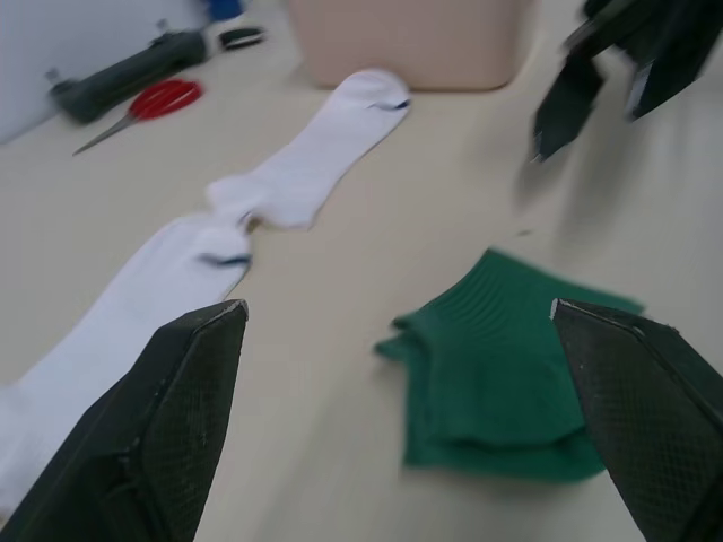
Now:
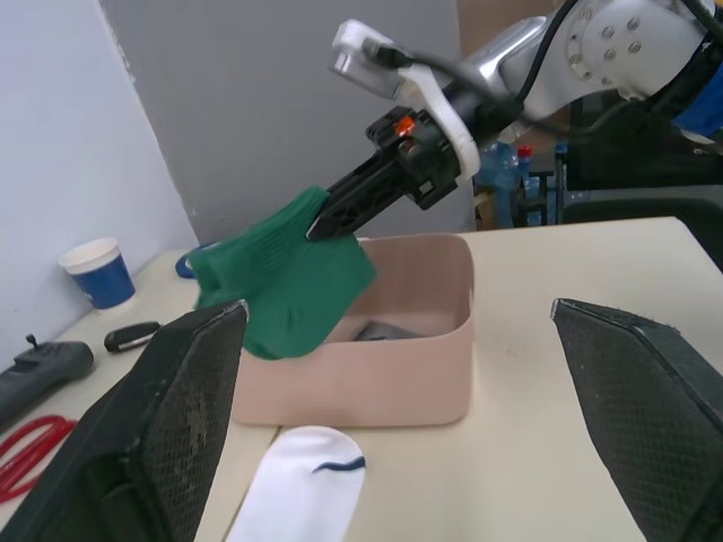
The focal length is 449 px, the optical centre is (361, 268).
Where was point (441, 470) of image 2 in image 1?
[469, 114]
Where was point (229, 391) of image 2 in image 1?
on the gripper
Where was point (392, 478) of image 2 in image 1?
[428, 116]
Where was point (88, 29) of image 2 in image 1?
out of view
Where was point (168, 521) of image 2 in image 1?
on the gripper
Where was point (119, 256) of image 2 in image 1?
out of view
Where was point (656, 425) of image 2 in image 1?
on the gripper
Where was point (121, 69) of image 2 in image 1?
out of view
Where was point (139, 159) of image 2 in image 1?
out of view
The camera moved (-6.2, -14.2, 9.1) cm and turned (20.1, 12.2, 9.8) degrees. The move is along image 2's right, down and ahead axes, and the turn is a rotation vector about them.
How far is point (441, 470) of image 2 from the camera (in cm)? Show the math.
Same point in image 1: (469, 114)
Lens distortion: small
Corrected for the turn = (469, 114) rotated by (-20.1, -12.2, -9.8) degrees = (355, 272)
Parallax in y = 272 - 470 = -198 px
Pixels from centre = 272 - 268 = 4 px
Depth = (focal length · move down - pixels from centre · move ahead) / parallax = (449 · (-14.2) - 4 · 9.1) / (-198) = (-6375.8 - 36.4) / (-198) = -6412.2 / (-198) = 32.4 cm
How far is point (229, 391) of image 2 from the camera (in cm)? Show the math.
Same point in image 1: it moves with the camera, so can't triangulate
Depth ≈ 8.7 cm
